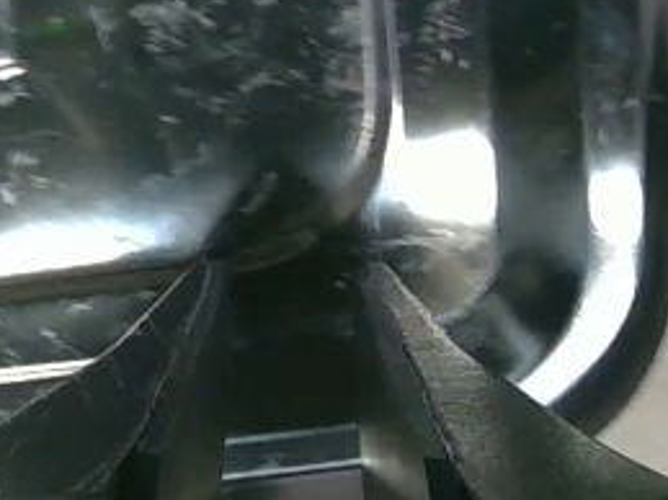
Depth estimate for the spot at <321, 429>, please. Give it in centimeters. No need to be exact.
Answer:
I'd estimate 16 centimeters.
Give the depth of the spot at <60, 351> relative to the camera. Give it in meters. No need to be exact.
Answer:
Around 0.15 meters.
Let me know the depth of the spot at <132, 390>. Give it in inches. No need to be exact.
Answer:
Looks like 4 inches.
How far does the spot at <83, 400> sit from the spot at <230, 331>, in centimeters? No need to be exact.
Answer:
About 5 centimeters.
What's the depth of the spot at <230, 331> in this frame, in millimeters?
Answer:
144 millimeters or so.
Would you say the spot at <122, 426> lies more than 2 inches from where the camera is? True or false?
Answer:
true
